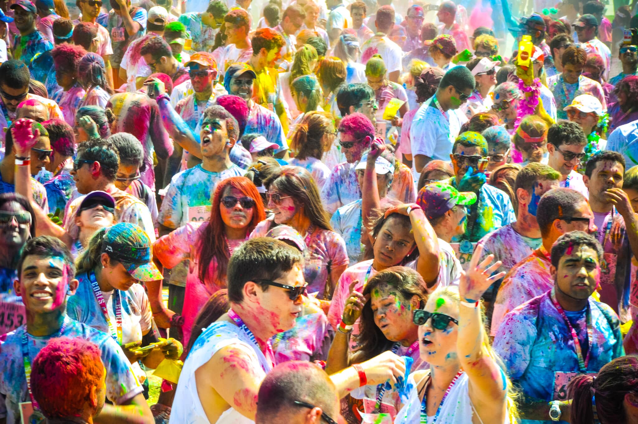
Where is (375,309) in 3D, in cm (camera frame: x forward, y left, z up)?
(702, -28, -49)

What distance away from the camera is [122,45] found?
2209 centimetres

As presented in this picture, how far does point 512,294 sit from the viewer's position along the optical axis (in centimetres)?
798

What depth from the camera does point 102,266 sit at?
7.16 meters

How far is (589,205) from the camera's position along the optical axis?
931cm

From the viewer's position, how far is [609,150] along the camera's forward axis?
1113 centimetres

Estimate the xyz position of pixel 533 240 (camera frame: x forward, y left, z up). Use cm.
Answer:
(940, -143, -19)

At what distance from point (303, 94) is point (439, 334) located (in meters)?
10.8

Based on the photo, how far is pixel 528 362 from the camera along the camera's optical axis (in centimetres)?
705

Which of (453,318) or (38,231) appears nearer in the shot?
(453,318)

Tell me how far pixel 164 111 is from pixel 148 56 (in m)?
4.92

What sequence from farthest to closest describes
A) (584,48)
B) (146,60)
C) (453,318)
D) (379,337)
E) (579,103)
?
(584,48) > (146,60) > (579,103) > (379,337) > (453,318)

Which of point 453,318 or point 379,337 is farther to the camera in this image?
point 379,337

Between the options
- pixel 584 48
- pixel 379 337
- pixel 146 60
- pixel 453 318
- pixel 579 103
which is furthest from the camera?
pixel 584 48

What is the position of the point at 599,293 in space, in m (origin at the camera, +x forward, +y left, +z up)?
(9.98, -1.99, -0.58)

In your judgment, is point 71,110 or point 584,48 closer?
point 71,110

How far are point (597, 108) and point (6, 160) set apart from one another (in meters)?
6.54

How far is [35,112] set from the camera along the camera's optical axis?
12.5 meters

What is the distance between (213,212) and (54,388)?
4196mm

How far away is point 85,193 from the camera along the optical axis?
9414 millimetres

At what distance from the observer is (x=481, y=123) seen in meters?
13.4

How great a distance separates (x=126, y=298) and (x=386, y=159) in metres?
3.98

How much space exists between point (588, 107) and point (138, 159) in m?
5.19
